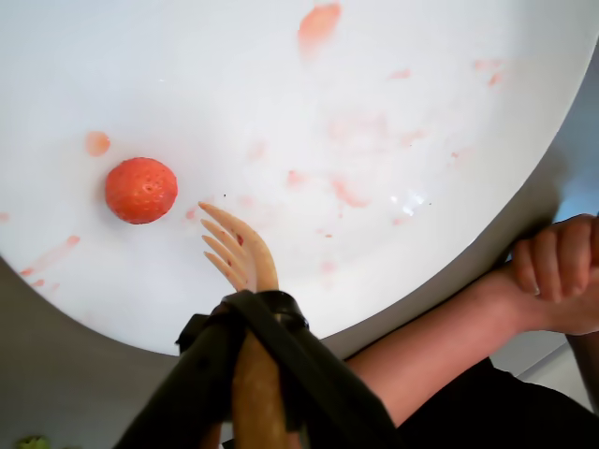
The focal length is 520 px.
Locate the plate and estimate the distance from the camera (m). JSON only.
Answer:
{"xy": [440, 122], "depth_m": 0.237}

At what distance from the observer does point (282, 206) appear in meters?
0.22

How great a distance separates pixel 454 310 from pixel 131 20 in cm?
26.5

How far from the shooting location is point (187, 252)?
0.19 m

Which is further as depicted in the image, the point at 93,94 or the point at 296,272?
the point at 296,272

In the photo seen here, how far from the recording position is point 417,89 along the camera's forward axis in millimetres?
218

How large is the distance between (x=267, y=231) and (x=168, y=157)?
0.06m

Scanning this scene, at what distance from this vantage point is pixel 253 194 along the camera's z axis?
20.4 cm

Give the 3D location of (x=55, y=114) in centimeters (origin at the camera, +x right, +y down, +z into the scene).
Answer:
(-8.5, -3.2, 13.0)

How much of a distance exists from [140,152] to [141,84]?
0.02 m

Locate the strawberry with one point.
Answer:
(141, 191)

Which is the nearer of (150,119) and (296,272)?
(150,119)

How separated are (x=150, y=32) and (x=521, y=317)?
0.944 feet

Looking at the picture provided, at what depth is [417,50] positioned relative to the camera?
0.669 ft

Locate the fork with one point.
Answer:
[239,251]

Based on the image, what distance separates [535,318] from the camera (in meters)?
0.32

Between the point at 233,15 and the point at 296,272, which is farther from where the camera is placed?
the point at 296,272

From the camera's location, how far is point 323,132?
0.21 metres

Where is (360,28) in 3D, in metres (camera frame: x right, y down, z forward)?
(0.009, -0.073, 0.183)

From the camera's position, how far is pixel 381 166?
0.23 m
